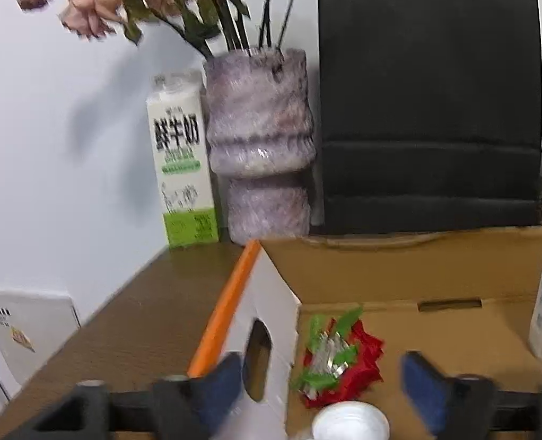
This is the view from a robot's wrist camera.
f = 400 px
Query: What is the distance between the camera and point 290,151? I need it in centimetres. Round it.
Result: Roughly 46 centimetres.
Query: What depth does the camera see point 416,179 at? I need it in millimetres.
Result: I'd say 430 millimetres.
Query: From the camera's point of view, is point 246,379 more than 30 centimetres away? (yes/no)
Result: no
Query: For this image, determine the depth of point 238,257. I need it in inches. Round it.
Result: It's about 19 inches away.
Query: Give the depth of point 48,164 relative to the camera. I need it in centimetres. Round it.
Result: 70 centimetres from the camera.
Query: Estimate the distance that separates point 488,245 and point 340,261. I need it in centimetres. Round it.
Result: Around 13 centimetres.
